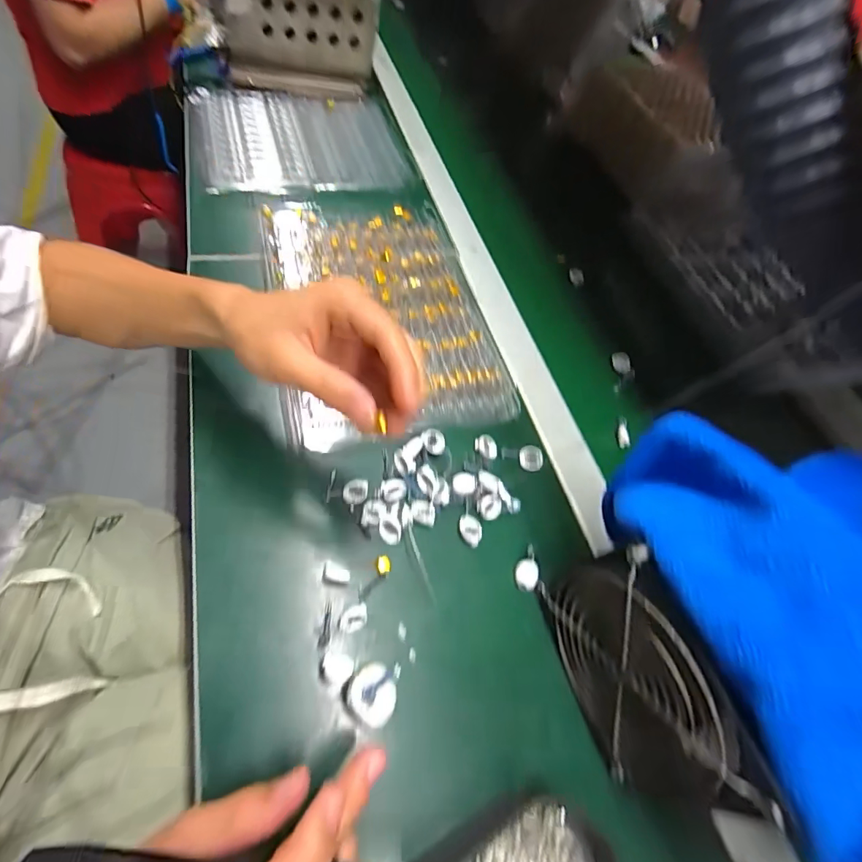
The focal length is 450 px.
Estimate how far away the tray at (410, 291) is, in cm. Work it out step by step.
Edge pixels: (279, 399), (519, 399)
Actual size ~ 23.2 cm
Size in pixels = 519 - 279 = 240 px
Depth = focal length * actual size / size in pixels = 450 * 23.2 / 240 = 43.5 cm
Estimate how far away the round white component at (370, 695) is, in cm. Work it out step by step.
Edge pixels: (371, 662), (372, 730)
Actual size ~ 4.1 cm
Size in pixels = sqrt((372 - 371)**2 + (730 - 662)**2) = 68 px
Depth = focal length * actual size / size in pixels = 450 * 4.1 / 68 = 27.1 cm
